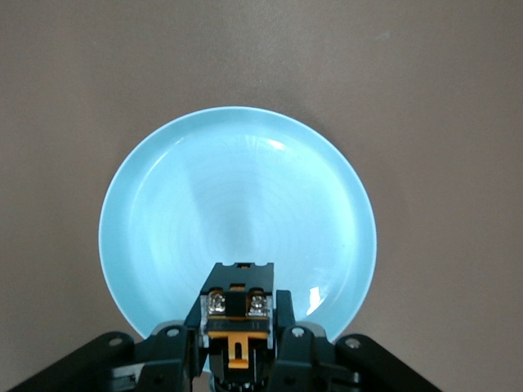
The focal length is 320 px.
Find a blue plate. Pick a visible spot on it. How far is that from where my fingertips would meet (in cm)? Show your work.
Where the fingertips would meet: at (244, 319), depth ~ 16.4 cm
Blue plate: at (230, 185), depth ~ 22.1 cm
Ahead = object depth - fingertip depth = 22.1 - 16.4 = 5.7 cm
Right of the fingertips ~ -1.3 cm
Down from the fingertips ~ -7.2 cm
Total distance = sqrt(ahead**2 + right**2 + down**2) = sqrt(5.7**2 + (-1.3)**2 + (-7.2)**2) = 9.3 cm
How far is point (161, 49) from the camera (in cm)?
21.3
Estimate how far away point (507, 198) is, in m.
0.224
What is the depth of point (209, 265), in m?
0.229
